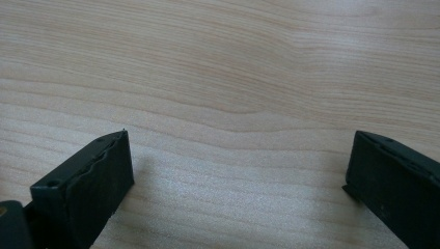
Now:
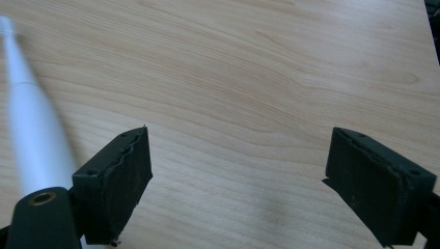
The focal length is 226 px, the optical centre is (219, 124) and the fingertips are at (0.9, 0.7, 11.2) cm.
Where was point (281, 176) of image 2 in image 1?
[273, 173]
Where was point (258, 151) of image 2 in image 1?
[239, 141]
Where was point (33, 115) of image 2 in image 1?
out of view
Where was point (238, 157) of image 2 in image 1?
[210, 152]
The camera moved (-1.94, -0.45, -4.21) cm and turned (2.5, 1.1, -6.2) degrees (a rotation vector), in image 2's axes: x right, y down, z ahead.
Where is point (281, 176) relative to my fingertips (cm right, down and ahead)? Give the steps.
Match in image 1: (273, 173)
Lens distortion: small
With the camera's turn undone = (273, 173) rotated by (-2.5, -1.1, 6.2) degrees = (263, 189)
Disparity in x = 263 - 281 = -18 px
Pixels from centre = 263 - 219 = 44 px
Depth = (focal length * move right - pixels from centre * move ahead) / disparity = (226 * (-1.94) - 44 * (-4.21)) / (-18) = (-438.44 - (-185.24)) / (-18) = -253.2 / (-18) = 14.1 cm
Right of the camera = (x - centre x) * depth / focal length = (281 - 219) * 14.1 / 226 = 3.9 cm
Down from the camera = (y - centre y) * depth / focal length = (176 - 124) * 14.1 / 226 = 3.2 cm
Offset = (right, down, depth) - fingertips = (3.9, 3.2, 14.1) - (0.9, 0.7, 11.2) = (3.0, 2.5, 2.9) cm
Between the fingers? no
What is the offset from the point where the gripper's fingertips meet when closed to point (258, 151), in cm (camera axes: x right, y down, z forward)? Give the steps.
Match in image 1: (239, 141)
Lens distortion: small
With the camera's turn undone = (239, 141) rotated by (-2.5, -1.1, 6.2) degrees = (232, 153)
Disparity in x = 232 - 258 = -26 px
Pixels from centre = 232 - 219 = 13 px
Depth = (focal length * move right - pixels from centre * move ahead) / disparity = (226 * (-1.94) - 13 * (-4.21)) / (-26) = (-438.44 - (-54.73)) / (-26) = -383.71 / (-26) = 14.8 cm
Right of the camera = (x - centre x) * depth / focal length = (258 - 219) * 14.8 / 226 = 2.6 cm
Down from the camera = (y - centre y) * depth / focal length = (151 - 124) * 14.8 / 226 = 1.8 cm
Offset = (right, down, depth) - fingertips = (2.6, 1.8, 14.8) - (0.9, 0.7, 11.2) = (1.7, 1.1, 3.6) cm
Between the fingers? no
